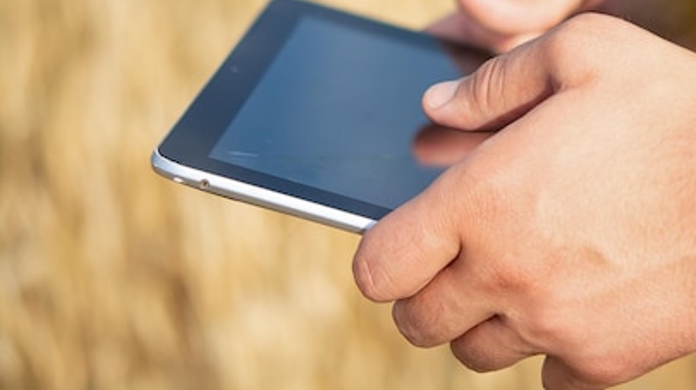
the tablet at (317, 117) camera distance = 75 centimetres
